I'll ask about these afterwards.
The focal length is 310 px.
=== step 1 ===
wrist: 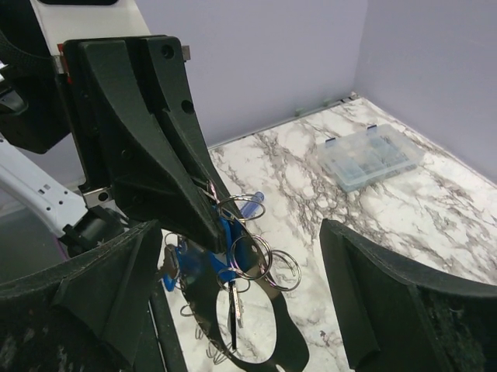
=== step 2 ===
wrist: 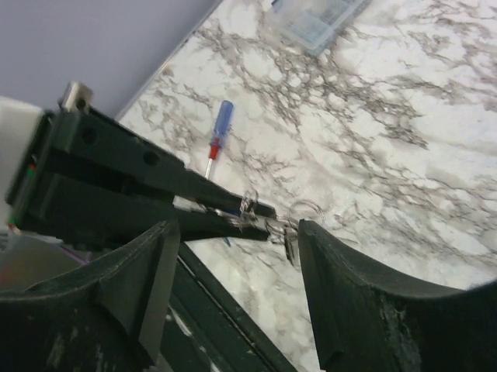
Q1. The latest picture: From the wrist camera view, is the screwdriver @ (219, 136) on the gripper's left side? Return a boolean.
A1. true

